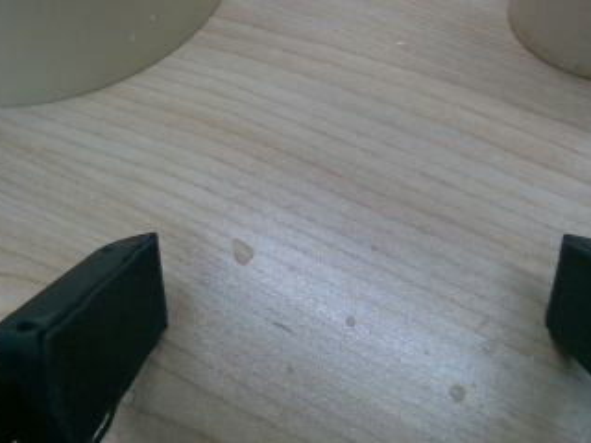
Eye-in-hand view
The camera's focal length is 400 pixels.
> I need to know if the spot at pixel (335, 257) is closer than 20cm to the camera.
yes
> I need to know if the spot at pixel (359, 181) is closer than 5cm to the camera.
no
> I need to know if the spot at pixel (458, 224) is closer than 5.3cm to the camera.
no
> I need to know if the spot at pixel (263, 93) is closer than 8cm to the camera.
no
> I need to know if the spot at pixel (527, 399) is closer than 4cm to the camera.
no
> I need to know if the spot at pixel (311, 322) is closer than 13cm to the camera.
yes
